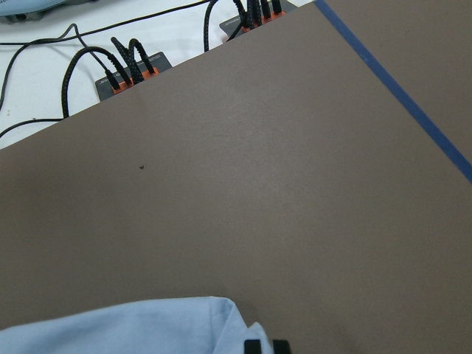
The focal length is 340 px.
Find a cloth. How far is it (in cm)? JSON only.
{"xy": [192, 324], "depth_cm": 22.6}
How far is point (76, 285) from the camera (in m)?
0.243
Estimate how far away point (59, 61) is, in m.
0.471
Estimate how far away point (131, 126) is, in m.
0.294
